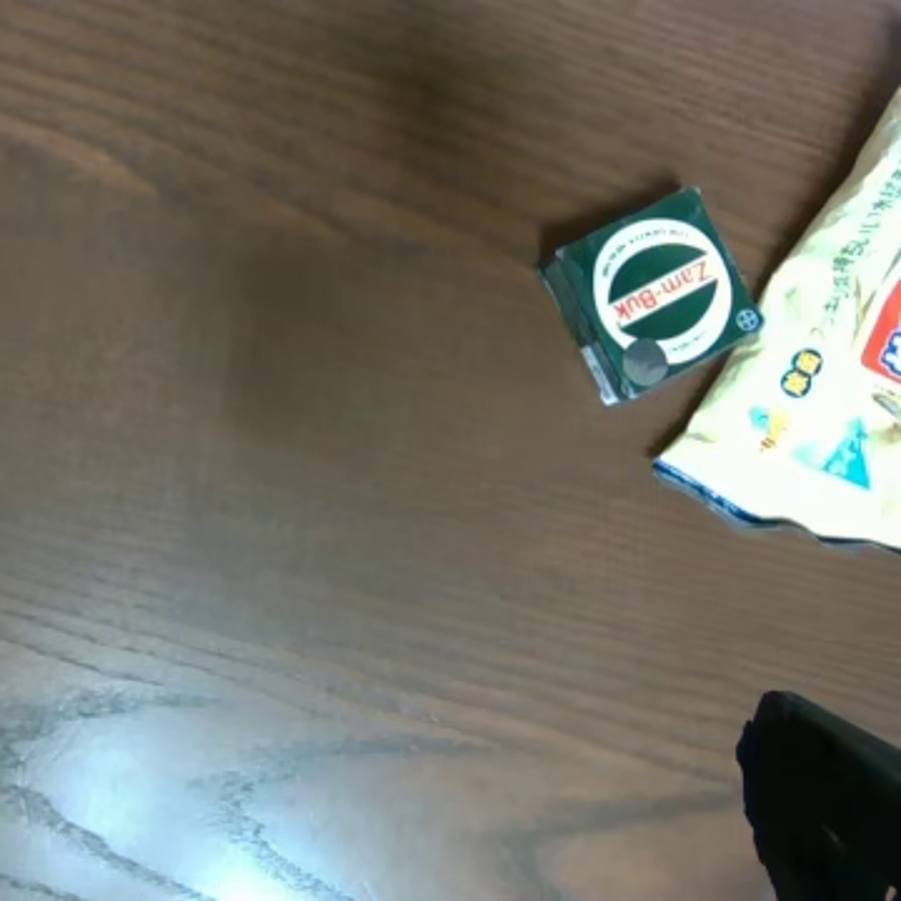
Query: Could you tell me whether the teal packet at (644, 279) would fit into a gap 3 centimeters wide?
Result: no
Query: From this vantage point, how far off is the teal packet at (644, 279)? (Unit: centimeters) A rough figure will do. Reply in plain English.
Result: Relative to the camera, the teal packet at (644, 279) sits at a depth of 30 centimeters.
